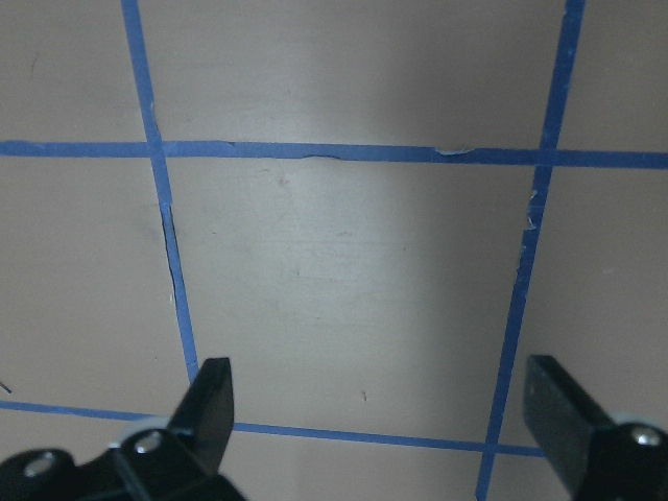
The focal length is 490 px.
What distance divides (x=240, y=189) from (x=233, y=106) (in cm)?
5.2

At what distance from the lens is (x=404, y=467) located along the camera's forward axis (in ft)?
1.340

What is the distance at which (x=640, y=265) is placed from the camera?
30.7 centimetres

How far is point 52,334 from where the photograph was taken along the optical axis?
0.389 meters

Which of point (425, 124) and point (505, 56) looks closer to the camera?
point (505, 56)

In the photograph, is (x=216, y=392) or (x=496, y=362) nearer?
(x=216, y=392)

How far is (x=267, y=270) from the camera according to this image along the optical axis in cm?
34.0

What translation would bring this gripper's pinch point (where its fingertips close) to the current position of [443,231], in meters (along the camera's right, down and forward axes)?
(0.053, -0.050, 0.153)

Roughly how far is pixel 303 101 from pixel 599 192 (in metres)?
0.184

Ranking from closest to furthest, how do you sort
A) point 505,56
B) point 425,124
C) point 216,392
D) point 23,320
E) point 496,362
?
point 216,392, point 505,56, point 425,124, point 496,362, point 23,320

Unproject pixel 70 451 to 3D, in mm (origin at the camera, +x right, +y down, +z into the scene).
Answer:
(-251, 187, 448)

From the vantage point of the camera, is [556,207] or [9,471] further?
[556,207]

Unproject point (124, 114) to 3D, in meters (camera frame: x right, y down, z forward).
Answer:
(-0.135, -0.084, 0.303)

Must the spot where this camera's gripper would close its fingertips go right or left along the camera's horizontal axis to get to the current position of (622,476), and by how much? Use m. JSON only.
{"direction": "right", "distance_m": 0.036}

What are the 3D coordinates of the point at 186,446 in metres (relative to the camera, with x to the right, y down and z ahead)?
(-0.034, 0.043, 0.106)

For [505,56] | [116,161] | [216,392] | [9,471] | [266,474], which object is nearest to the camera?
[9,471]

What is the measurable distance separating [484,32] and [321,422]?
1.000 ft

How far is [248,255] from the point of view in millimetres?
336

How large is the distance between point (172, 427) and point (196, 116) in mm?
231

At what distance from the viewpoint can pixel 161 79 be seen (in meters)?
0.291

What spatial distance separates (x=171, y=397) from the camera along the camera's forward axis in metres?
0.404

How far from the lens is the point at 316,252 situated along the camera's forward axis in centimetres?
32.9

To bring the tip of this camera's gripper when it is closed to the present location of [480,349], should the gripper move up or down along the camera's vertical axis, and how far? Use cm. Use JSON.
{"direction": "down", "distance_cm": 3.3}

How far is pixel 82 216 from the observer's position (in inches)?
13.31

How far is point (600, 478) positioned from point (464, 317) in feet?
0.858

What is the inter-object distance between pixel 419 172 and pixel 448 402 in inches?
7.22

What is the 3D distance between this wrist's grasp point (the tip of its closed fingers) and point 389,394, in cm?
23.0
